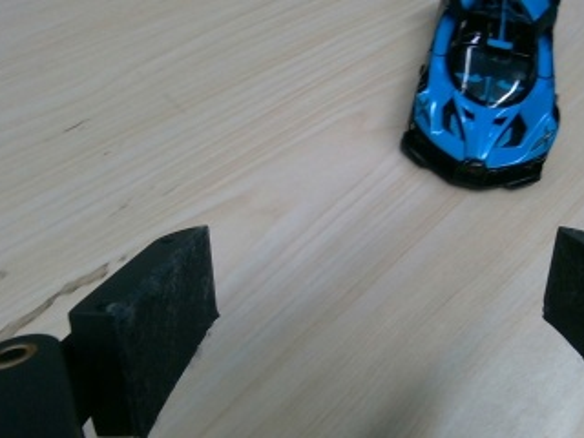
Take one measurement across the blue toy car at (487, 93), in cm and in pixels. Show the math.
True span ≈ 6.4 cm
Opposite edges: (417, 93), (553, 93)
Span in the image = 553 − 417 = 136 px
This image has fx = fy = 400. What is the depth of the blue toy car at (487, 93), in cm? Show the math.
Distance = focal length × true span ÷ span in the image = 400 × 6.4 ÷ 136 = 18.8 cm
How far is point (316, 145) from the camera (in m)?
0.193
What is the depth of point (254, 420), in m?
0.127
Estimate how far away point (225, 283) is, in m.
0.152
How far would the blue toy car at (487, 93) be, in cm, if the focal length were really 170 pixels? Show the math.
Distance = focal length × true span ÷ span in the image = 170 × 6.4 ÷ 136 = 8.0 cm
